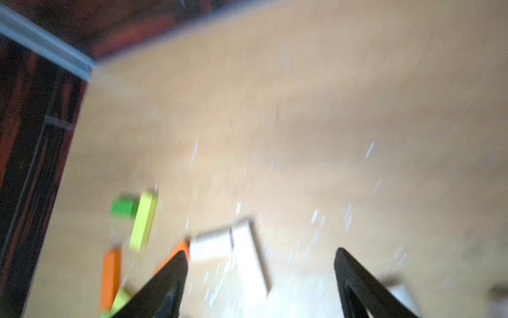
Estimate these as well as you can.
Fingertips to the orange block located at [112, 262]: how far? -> approx. 15.1 in
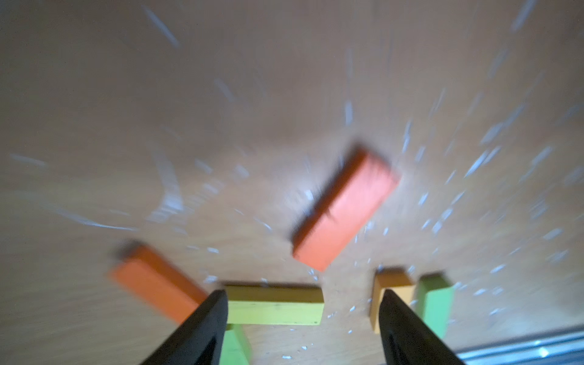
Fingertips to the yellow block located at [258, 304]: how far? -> approx. 3.9 in
